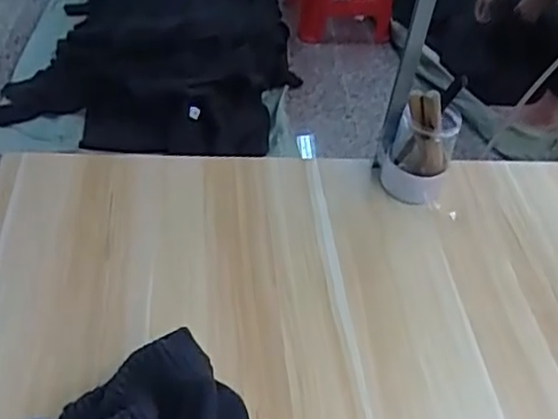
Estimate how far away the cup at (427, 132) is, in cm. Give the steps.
Edges: (461, 76), (418, 204)
Actual size ≈ 17.6 cm
Apparent size = sqrt((461 - 418)^2 + (204 - 76)^2) = 135 px
Focal length ≈ 660 px
Depth = focal length * actual size / apparent size = 660 * 17.6 / 135 = 86.0 cm
